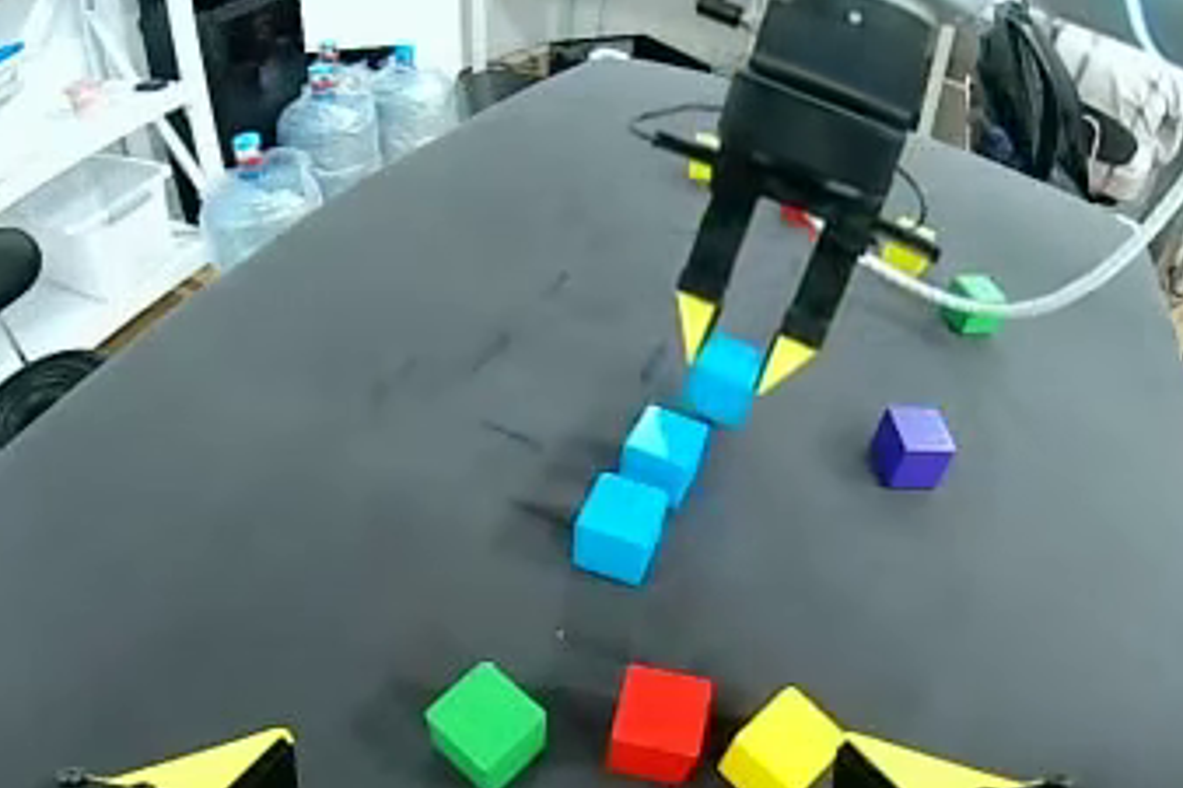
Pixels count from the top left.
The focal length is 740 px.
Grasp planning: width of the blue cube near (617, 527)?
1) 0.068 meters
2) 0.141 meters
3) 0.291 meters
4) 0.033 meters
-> 4) 0.033 meters
